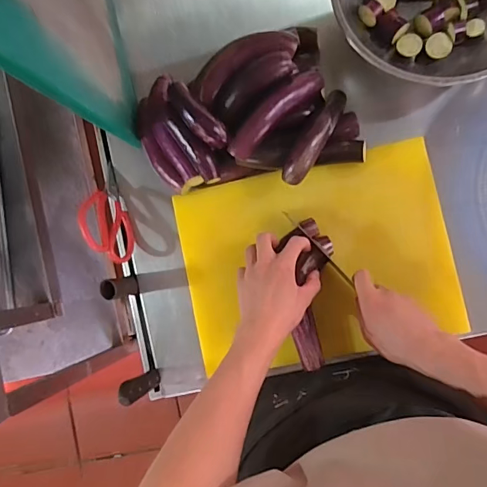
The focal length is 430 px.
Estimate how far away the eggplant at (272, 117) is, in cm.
62.6
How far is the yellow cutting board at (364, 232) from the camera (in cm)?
66.7
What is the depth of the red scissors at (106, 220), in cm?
69.1
